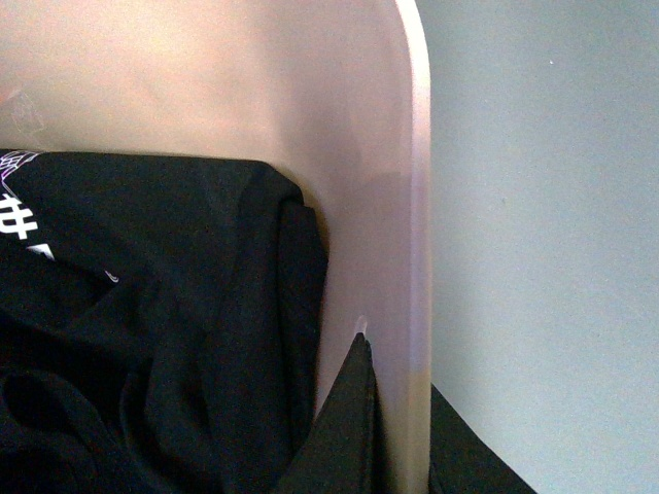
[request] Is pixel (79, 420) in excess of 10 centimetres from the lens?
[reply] yes
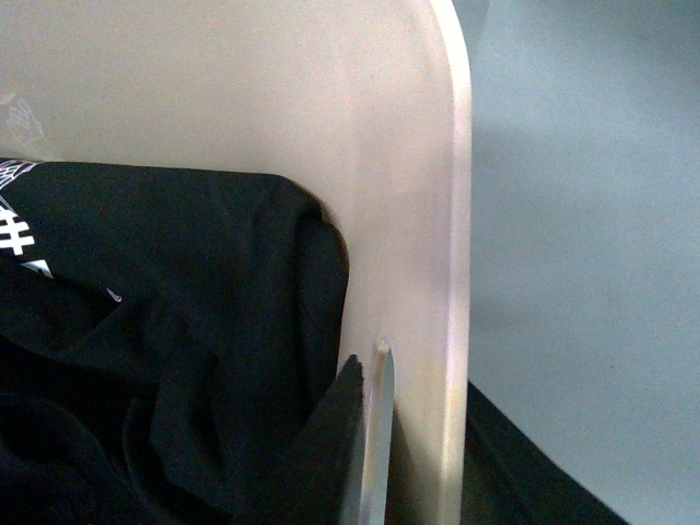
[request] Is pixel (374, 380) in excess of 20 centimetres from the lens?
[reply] no
